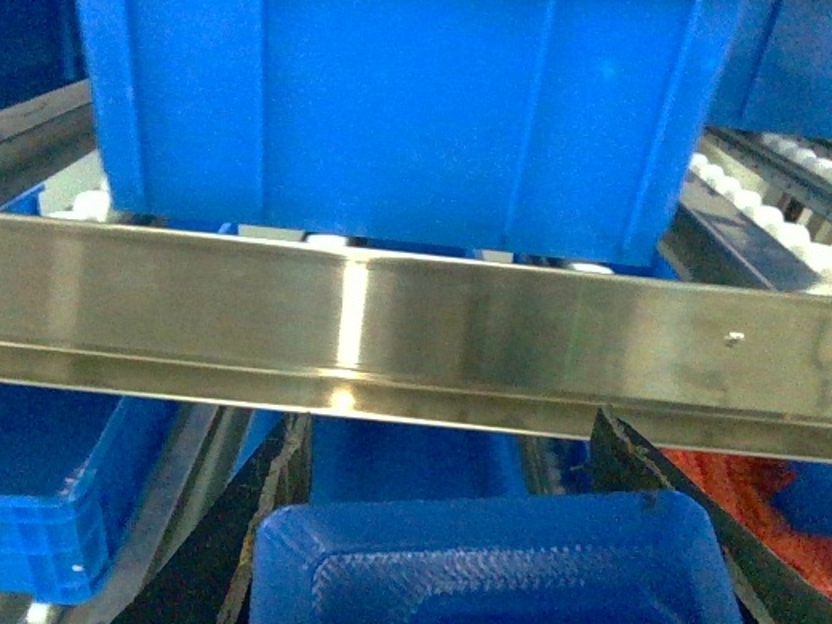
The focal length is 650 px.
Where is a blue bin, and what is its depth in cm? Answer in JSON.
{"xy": [432, 71], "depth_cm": 30.5}
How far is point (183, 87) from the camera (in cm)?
31.4
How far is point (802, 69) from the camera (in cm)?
70.7
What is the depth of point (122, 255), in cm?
29.3
